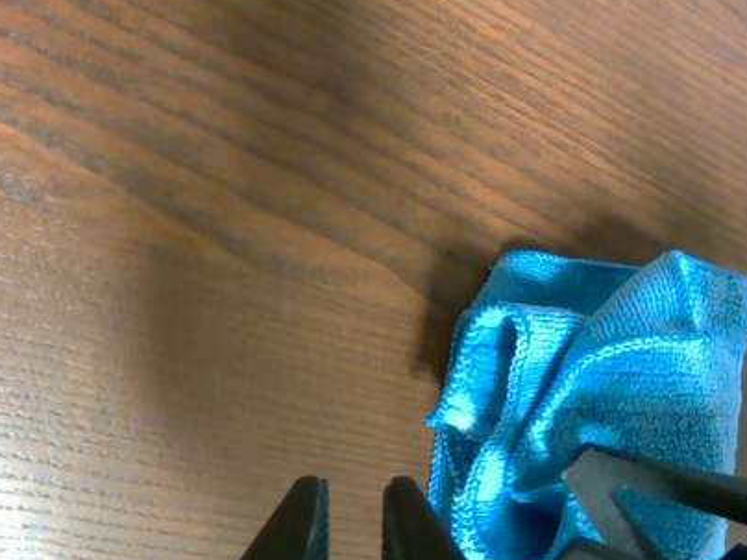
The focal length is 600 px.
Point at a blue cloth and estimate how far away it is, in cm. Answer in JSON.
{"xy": [598, 344], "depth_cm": 19.2}
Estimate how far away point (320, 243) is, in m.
0.22
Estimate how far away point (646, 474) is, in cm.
17.7
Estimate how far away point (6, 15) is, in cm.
17.7
